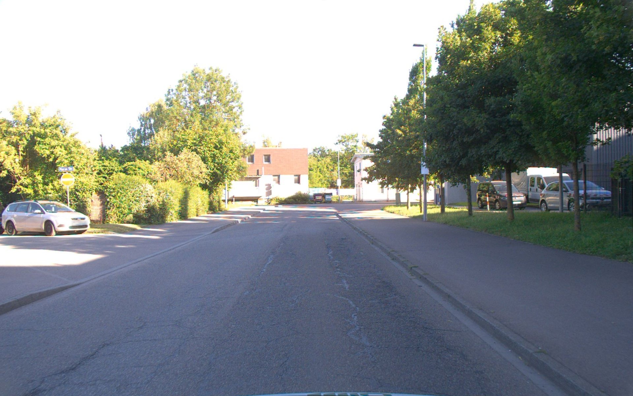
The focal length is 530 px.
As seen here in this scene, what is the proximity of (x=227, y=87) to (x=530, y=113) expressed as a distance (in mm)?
44936

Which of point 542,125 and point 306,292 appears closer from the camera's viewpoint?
point 306,292

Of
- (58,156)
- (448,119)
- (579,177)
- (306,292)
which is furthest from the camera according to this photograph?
(58,156)

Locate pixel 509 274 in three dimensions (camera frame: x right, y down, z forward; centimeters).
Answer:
(335, 136, 950)

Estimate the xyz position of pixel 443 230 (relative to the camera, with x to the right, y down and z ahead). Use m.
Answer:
(4.66, 1.28, 20.26)

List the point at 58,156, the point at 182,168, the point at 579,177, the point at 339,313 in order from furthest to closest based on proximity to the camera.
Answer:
the point at 182,168 > the point at 58,156 > the point at 579,177 > the point at 339,313

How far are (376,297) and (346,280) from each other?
5.69 ft

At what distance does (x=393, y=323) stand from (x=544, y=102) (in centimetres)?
989

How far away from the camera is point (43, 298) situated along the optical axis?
871cm

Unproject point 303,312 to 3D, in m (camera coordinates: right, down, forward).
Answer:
(-0.24, 1.54, 7.33)

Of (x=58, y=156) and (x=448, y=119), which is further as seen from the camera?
(x=58, y=156)

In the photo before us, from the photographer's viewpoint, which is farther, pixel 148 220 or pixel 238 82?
pixel 238 82

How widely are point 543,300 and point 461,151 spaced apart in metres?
11.8

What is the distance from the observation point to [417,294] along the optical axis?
8481 mm

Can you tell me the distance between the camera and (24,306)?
8.08 metres

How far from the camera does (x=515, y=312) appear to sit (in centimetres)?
669

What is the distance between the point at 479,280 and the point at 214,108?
173ft

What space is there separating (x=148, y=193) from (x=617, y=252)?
23068 millimetres

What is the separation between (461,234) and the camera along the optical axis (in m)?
18.4

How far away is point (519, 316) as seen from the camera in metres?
6.42

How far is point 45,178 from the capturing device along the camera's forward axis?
92.2ft

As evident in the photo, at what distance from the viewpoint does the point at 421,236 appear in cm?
1787

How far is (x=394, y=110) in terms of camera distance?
37.1 m
